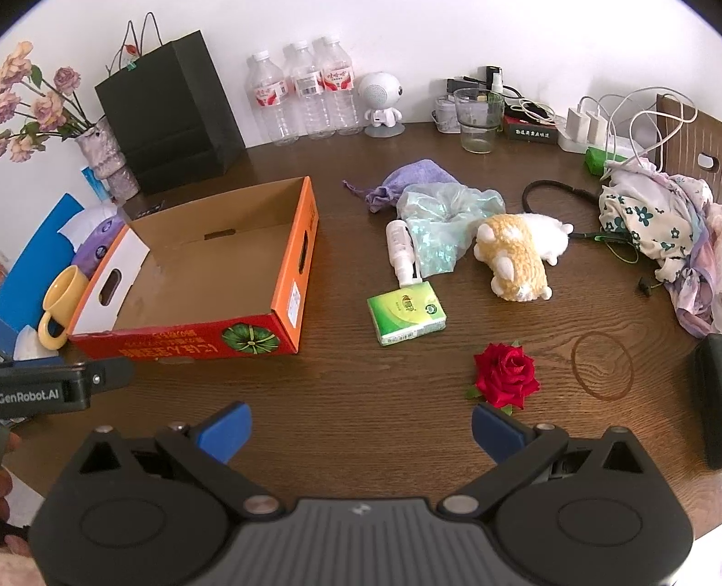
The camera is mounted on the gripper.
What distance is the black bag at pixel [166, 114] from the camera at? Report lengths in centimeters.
Around 53.5 centimetres.

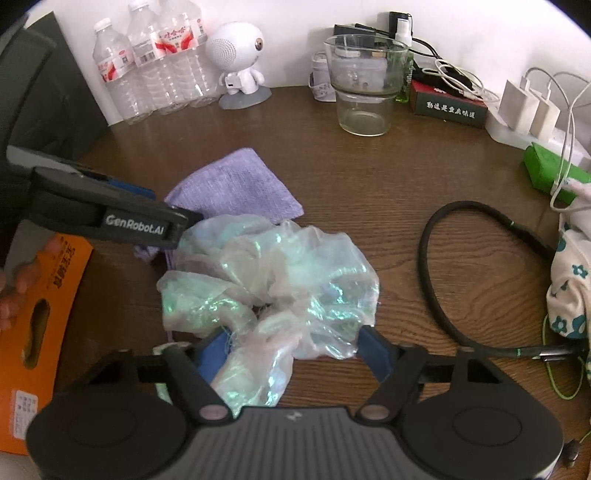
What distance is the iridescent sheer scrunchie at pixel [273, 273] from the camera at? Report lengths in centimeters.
Around 13.9 centimetres.

